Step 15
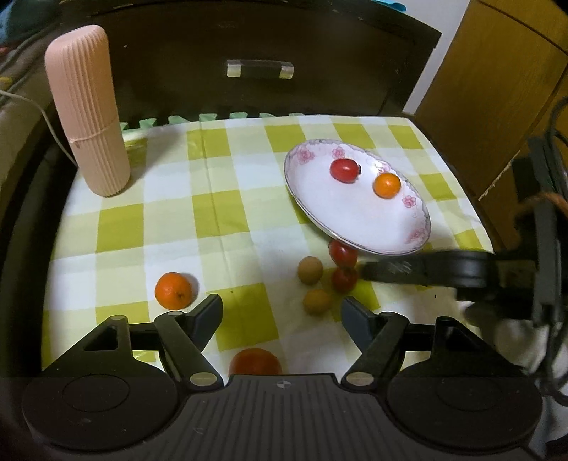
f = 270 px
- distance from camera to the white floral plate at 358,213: 30.5 cm
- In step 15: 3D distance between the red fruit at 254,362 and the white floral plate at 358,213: 20.7 cm
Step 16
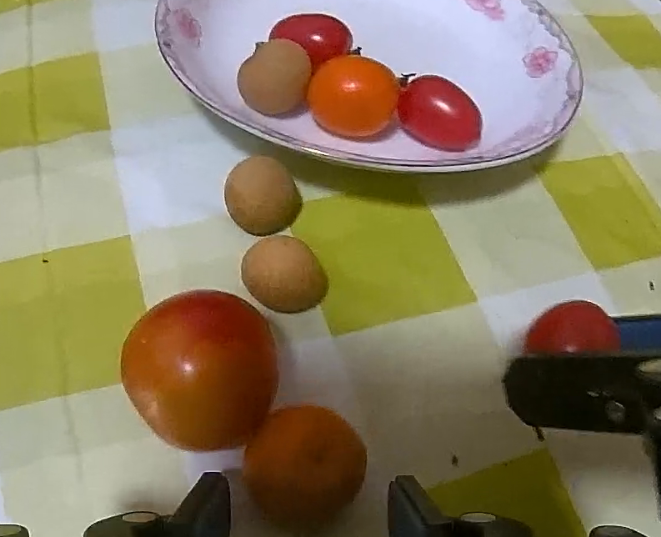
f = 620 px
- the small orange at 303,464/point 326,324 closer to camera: the small orange at 303,464
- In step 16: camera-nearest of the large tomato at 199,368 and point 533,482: the large tomato at 199,368
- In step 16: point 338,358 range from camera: 19.6 cm
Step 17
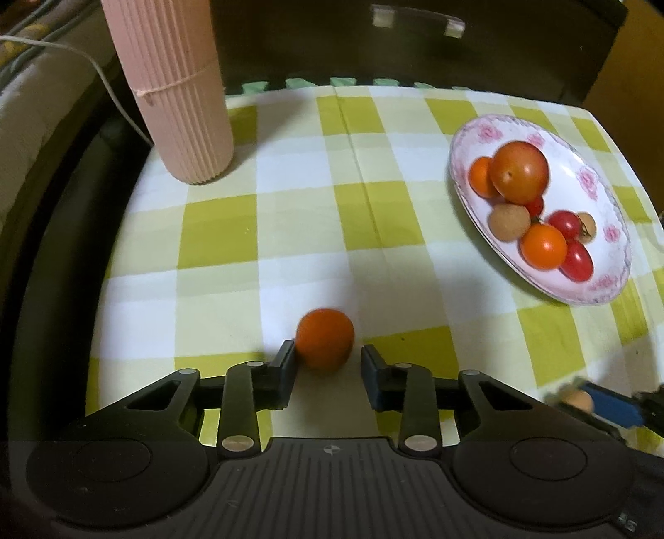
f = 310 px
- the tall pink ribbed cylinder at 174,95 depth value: 13.7 cm
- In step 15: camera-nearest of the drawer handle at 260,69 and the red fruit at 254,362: the red fruit
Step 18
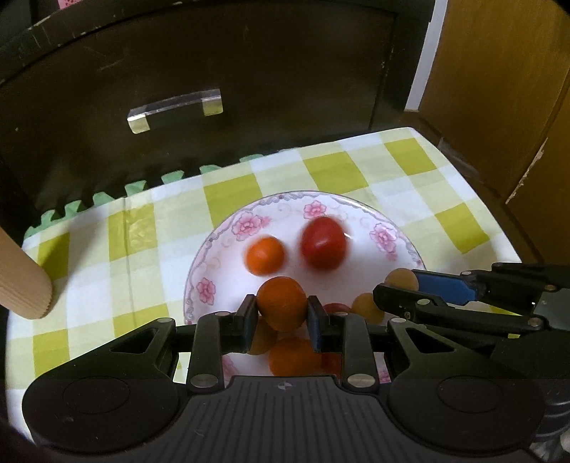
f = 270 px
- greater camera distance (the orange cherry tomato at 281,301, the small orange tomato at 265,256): the small orange tomato
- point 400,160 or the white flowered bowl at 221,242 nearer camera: the white flowered bowl at 221,242
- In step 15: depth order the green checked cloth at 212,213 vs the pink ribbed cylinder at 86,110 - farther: the green checked cloth
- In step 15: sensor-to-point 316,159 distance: 32.0 cm
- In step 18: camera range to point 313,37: 19.5 cm
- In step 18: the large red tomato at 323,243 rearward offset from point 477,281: 7.2 cm
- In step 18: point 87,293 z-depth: 19.6 cm
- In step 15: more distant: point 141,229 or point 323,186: point 323,186
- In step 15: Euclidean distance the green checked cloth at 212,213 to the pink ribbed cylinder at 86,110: 16.8 cm
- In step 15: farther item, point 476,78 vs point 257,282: point 476,78
